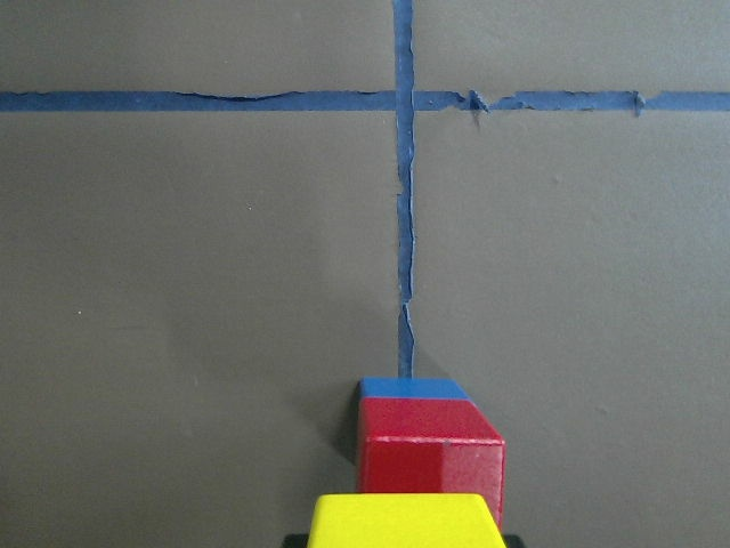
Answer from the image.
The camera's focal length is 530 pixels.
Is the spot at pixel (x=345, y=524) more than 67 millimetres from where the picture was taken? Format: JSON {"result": true}
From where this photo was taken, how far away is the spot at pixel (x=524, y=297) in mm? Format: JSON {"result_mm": 283}
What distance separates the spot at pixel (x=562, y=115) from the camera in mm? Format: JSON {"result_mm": 280}
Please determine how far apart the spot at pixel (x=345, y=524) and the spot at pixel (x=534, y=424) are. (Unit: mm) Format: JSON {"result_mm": 175}
